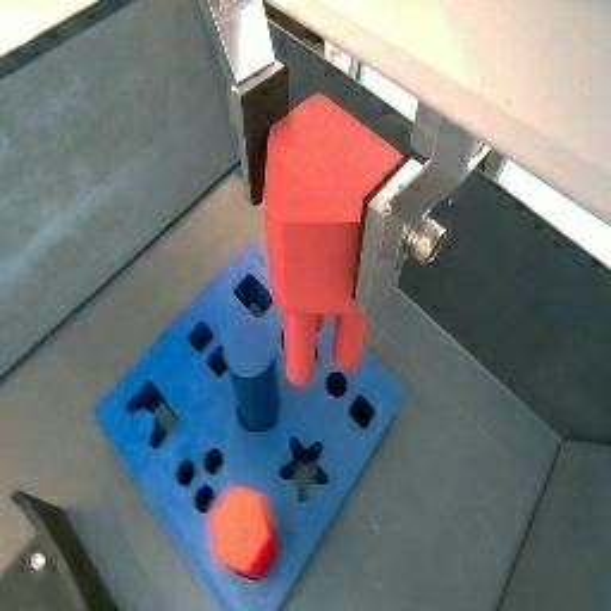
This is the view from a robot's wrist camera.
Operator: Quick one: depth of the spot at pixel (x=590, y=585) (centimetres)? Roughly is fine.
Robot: 32 cm
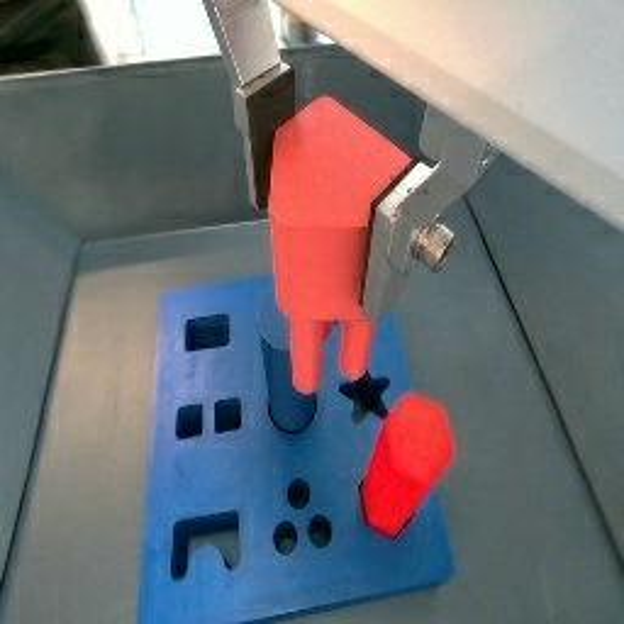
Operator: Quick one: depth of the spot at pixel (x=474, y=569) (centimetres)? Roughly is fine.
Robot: 32 cm
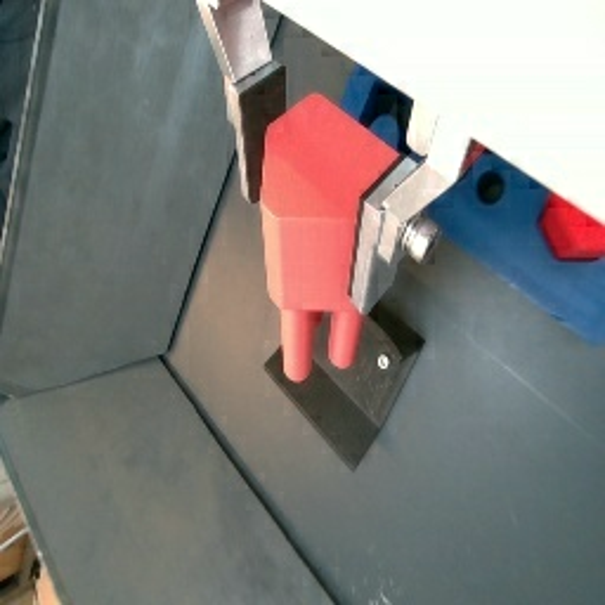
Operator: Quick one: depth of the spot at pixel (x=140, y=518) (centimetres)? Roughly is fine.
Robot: 43 cm
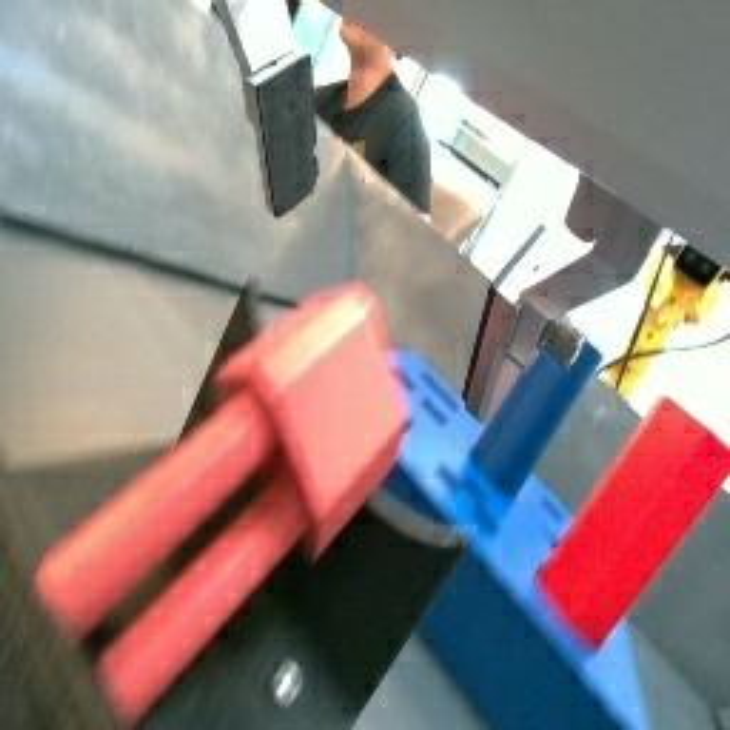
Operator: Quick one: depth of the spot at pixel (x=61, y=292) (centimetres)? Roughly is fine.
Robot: 24 cm
